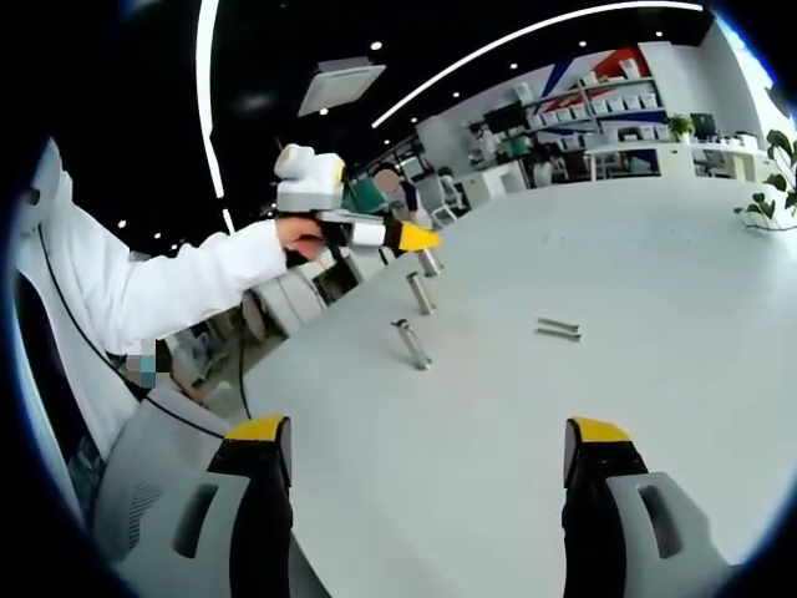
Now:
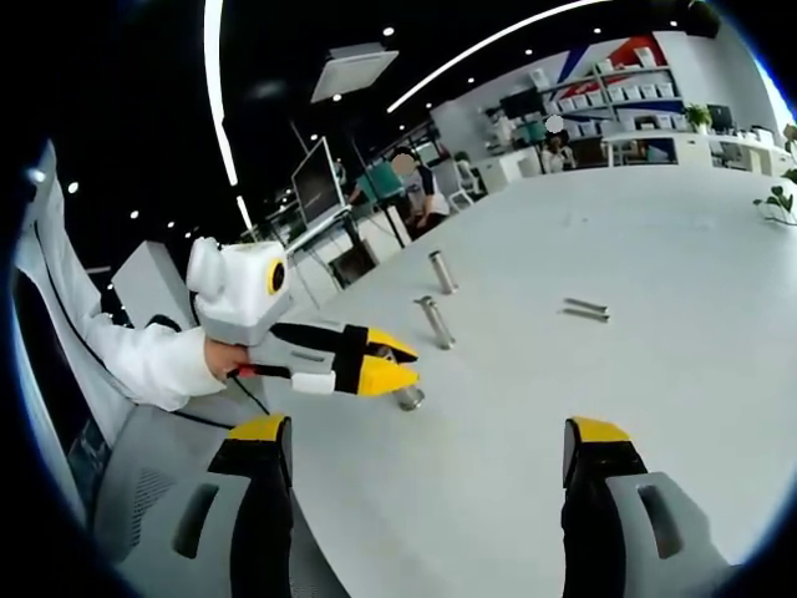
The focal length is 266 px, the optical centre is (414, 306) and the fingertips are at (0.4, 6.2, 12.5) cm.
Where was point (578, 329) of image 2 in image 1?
[551, 349]
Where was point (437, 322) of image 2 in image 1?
[413, 344]
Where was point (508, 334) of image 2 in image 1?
[483, 355]
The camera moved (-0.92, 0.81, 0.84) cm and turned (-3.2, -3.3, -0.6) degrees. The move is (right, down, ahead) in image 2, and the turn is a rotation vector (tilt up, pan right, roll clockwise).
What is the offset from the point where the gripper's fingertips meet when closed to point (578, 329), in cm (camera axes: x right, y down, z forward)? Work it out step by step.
In image 1: (551, 349)
Lens distortion: too large to triangulate
Depth ≈ 21.7 cm
Right of the camera ≈ 15.5 cm
Down from the camera ≈ 2.2 cm
Offset = (right, down, depth) − fingertips = (15.5, 2.2, 21.7) − (0.4, 6.2, 12.5) = (15.1, -4.0, 9.2) cm
Between the fingers? no
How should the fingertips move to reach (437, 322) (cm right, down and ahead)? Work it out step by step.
In image 1: (413, 344)
Lens distortion: small
Without the rotation = (413, 344) rotated by (3.2, 3.3, 0.6) degrees = (428, 329)
Shift in x = 428 − 437 = -9 px, too small to triangulate
Depth ≈ 27.1 cm
Right of the camera = (x − centre x) × depth ÷ focal length = (437 − 414) × 27.1 ÷ 266 = 2.3 cm
Down from the camera = (y − centre y) × depth ÷ focal length = (322 − 306) × 27.1 ÷ 266 = 1.6 cm
Offset = (right, down, depth) − fingertips = (2.3, 1.6, 27.1) − (0.4, 6.2, 12.5) = (1.9, -4.6, 14.6) cm
Between the fingers? no
